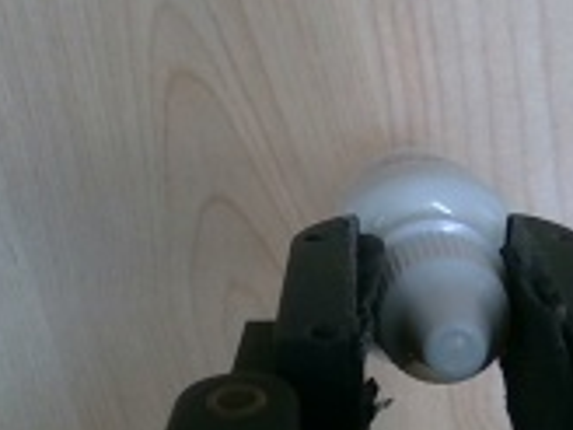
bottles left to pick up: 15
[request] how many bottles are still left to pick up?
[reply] there are 15 bottles left to pick up.
[request] I'd like to know which is nearer the camera: the spot at 330,187 or the small white dropper bottle at 428,281.
[reply] the small white dropper bottle at 428,281
[request] which is deeper the spot at 441,117 or the spot at 550,379
[reply] the spot at 441,117
[request] What is the distance between the camera and the spot at 421,270 in centimetres?
[reply] 10.0 cm
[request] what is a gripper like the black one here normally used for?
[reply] grabbing and holding things
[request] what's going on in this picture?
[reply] a dark gripper has its jaws around a small whitish bottle with a ridged, tapered cap, over a pale wood-grain surface.
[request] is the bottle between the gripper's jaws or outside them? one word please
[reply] between
